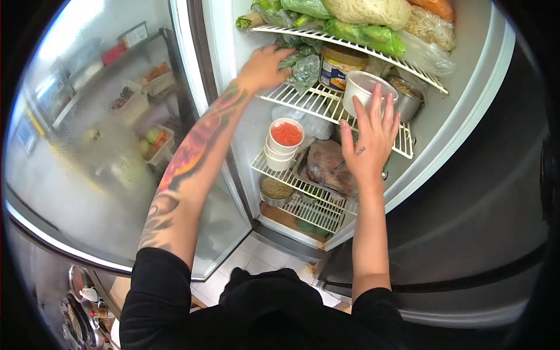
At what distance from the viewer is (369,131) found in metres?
0.293

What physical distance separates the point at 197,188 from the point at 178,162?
0.054 metres

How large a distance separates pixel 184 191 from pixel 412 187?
0.460 meters

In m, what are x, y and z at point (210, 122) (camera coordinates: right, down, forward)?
(-0.122, -0.097, 0.281)

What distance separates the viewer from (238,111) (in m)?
0.306

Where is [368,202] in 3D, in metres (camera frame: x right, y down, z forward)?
(0.178, 0.046, 0.333)

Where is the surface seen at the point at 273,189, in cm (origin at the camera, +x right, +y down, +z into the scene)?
(-3.4, 4.9, 84.8)

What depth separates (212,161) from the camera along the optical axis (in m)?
0.289

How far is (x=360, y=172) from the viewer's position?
1.057ft

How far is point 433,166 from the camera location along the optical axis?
0.263 m

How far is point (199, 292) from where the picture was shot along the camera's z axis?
119.7cm

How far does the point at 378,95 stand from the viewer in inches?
10.66

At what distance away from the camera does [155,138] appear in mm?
1198

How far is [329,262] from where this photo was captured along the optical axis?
1.311 meters

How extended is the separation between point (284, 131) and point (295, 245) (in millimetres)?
941
